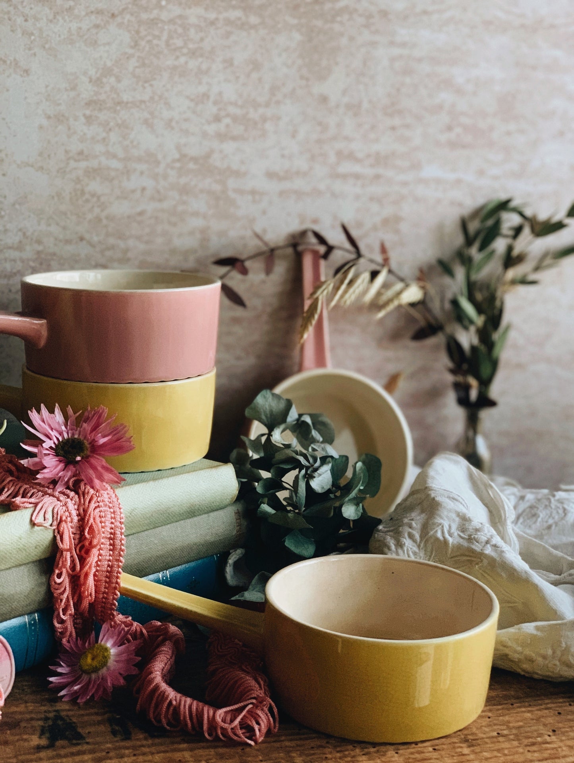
I'm about to grab the green leaf cluster @ <302, 485>. How wide is it? Measure in cm. Reply in plain English.
=> The width of the green leaf cluster @ <302, 485> is 12.3 centimeters.
Of the two, the pink ceramic pan @ <350, 405> and the yellow pan handle @ <198, 609>, which one is farther back? Reply in plain English.
=> Ranking the pink ceramic pan @ <350, 405> and the yellow pan handle @ <198, 609> by depth, the farther comes out as the pink ceramic pan.
Would you mind estimating how wide the pink ceramic pan @ <350, 405> is? Measure in cm. Reply in plain English.
=> The pink ceramic pan @ <350, 405> measures 12.8 centimeters across.
